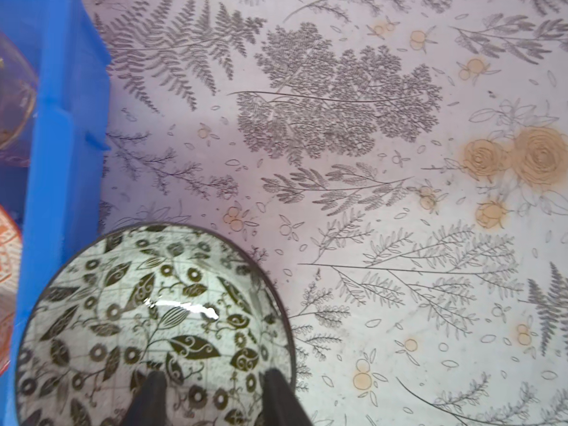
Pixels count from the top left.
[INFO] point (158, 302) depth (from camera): 17.3cm
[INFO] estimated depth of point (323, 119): 26.4cm
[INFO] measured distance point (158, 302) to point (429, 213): 20.6cm
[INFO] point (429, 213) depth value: 27.1cm
